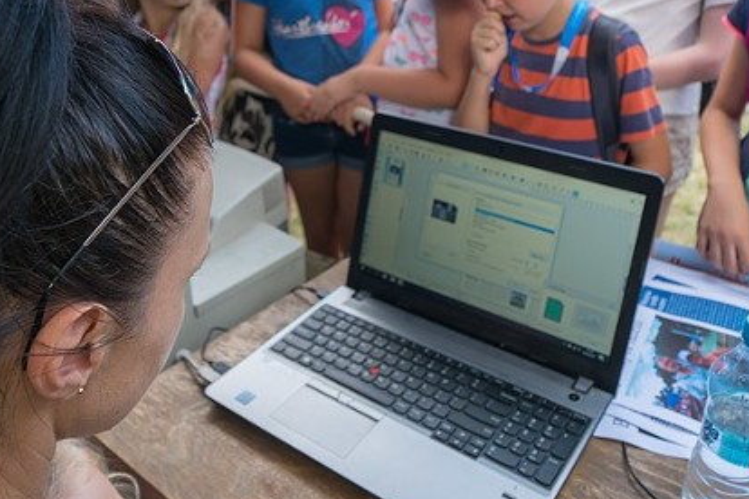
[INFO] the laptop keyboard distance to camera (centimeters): 80.8
